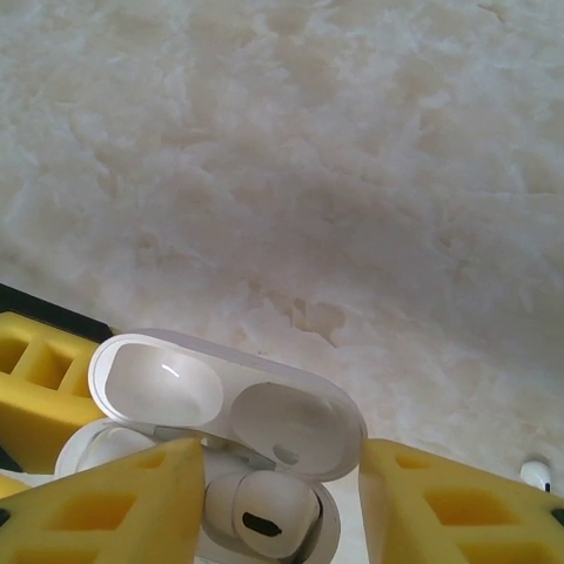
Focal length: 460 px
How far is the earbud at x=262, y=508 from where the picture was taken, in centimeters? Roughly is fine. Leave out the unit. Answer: 9
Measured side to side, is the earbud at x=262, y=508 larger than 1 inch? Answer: no
